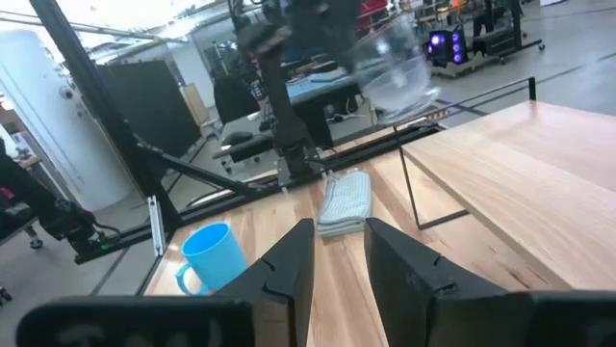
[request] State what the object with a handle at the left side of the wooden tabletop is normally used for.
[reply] It is normally used for holding drinks.
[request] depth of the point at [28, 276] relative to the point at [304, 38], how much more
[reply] 8.4 feet.
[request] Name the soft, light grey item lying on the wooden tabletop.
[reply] A folded cloth
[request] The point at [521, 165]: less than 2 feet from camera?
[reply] Yes.
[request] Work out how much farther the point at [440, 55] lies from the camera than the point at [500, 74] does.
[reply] 2.4 feet.
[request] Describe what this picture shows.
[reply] A robot gripper faces a wooden table holding a blue mug and a folded grey cloth, with a second robot arm holding a clear container and a workshop behind.
